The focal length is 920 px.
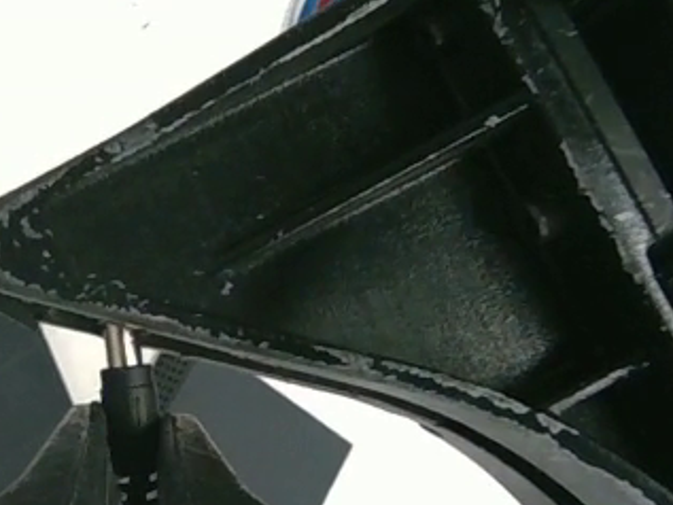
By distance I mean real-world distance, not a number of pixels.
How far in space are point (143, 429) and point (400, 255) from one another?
1.79 inches

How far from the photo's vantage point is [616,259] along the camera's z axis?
0.425ft

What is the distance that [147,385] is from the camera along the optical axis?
0.137m

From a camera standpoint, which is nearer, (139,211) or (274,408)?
(139,211)

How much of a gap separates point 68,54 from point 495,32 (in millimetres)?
298

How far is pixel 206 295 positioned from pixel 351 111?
0.034 m

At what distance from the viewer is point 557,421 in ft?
0.427

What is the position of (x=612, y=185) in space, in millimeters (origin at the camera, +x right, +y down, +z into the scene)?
(35, -8, 130)

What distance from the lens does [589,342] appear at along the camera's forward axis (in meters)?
0.139

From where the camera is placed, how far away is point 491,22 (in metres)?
0.130

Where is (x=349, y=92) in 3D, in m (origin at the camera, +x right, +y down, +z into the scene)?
(0.001, -0.023, 0.138)

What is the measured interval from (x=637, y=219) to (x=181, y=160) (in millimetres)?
62

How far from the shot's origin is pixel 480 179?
140 millimetres

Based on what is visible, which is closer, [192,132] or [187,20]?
[192,132]

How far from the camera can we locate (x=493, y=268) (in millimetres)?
140

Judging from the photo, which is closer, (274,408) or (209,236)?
(209,236)

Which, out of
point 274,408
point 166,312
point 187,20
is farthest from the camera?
point 274,408

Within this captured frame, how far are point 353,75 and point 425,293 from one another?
0.033 metres

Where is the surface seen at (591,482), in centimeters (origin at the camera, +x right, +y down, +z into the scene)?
(3.4, 3.2, 13.3)

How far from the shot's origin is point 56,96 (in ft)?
1.278

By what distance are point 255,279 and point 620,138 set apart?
0.051 m

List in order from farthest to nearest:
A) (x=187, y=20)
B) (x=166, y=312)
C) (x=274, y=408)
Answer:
(x=274, y=408)
(x=187, y=20)
(x=166, y=312)

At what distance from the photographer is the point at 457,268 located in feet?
0.455
